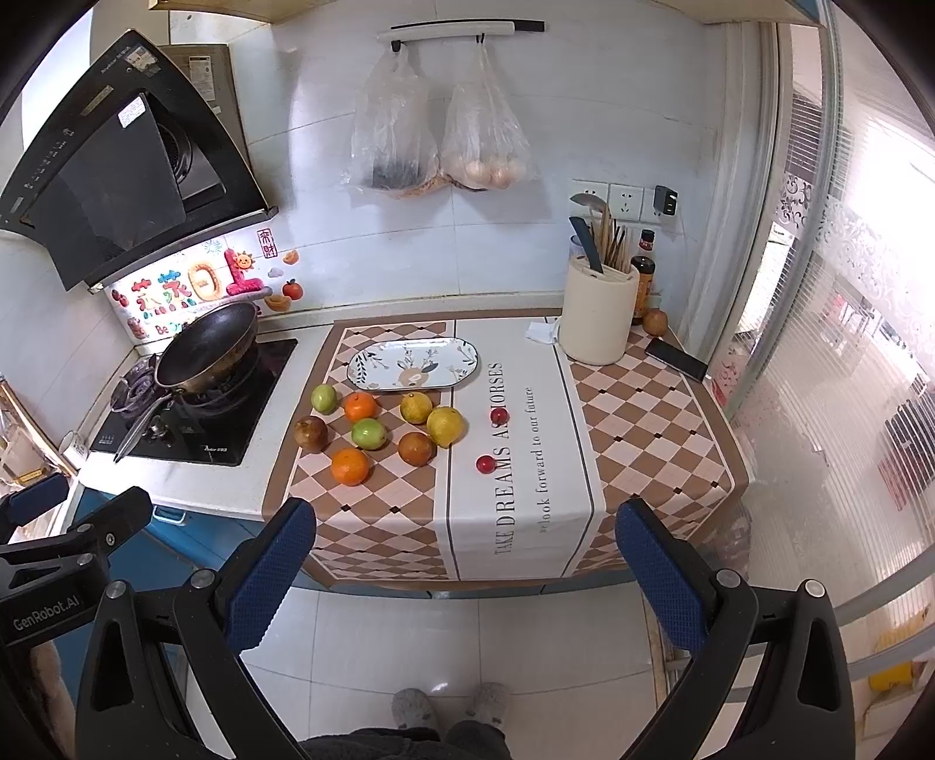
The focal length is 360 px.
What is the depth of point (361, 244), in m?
0.778
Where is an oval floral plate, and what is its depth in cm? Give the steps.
Pixel: (433, 362)
Endpoints: (348, 367), (477, 361)
Apparent size = sqrt((477 - 348)^2 + (367 - 361)^2) = 129 px
True size: about 27.8 cm
Distance from the camera = focal length * true size / apparent size = 360 * 27.8 / 129 = 77.6 cm
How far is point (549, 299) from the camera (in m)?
0.889
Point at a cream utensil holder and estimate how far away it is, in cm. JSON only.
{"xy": [599, 301], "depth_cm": 64.0}
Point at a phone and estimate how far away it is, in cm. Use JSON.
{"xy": [660, 349], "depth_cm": 75.8}
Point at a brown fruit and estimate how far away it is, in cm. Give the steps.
Pixel: (416, 449)
Endpoints: (403, 436), (428, 461)
Apparent size = sqrt((428 - 403)^2 + (461 - 436)^2) = 35 px
True size: about 5.8 cm
Distance from the camera = focal length * true size / apparent size = 360 * 5.8 / 35 = 59.7 cm
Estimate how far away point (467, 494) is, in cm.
55.5
